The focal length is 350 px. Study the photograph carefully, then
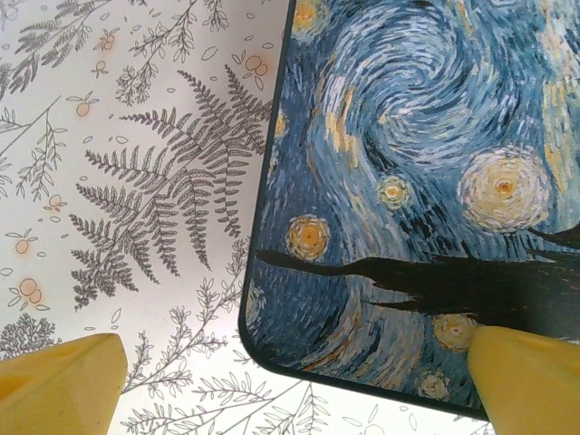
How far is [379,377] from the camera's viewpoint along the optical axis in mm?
99

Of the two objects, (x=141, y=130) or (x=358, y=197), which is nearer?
(x=358, y=197)

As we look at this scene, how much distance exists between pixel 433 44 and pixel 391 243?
59mm

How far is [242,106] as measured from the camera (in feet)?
0.624

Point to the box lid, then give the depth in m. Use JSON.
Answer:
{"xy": [426, 182], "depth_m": 0.098}

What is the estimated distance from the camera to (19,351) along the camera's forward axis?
20.2 centimetres

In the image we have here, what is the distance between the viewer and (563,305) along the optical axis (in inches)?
3.56

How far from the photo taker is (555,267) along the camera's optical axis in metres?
0.091

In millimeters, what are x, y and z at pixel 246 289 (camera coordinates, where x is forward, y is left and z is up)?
(110, 14, -22)

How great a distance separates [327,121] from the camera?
0.105 meters

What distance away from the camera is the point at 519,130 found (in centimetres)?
9.4

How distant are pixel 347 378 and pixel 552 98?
0.312 ft

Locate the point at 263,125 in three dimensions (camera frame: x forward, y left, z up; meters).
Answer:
(0.187, 0.016, 0.049)

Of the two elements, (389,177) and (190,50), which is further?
(190,50)

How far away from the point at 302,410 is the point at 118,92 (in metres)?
0.201

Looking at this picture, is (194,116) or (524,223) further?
(194,116)

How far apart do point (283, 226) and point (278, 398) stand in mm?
110

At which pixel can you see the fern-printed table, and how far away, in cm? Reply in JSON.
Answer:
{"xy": [135, 153], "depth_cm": 19.9}

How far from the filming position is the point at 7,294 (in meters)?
0.206
